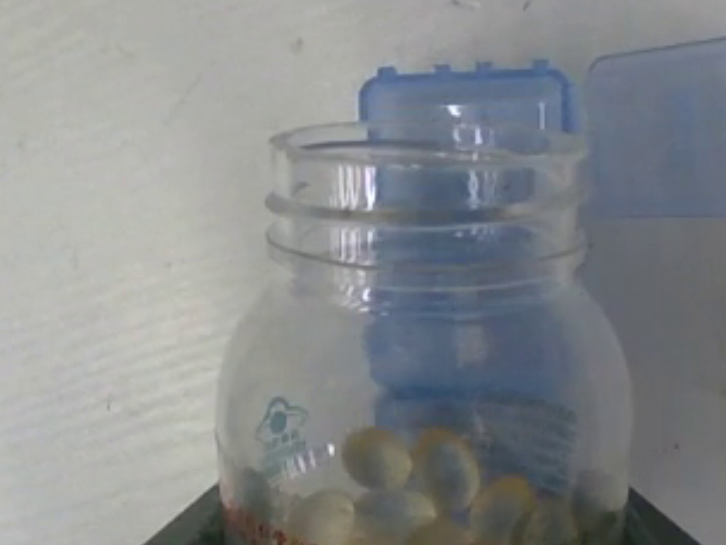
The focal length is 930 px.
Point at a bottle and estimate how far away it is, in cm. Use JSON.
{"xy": [423, 424], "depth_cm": 9.5}
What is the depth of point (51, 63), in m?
0.192
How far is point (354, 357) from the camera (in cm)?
9.5
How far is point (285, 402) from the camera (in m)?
0.098
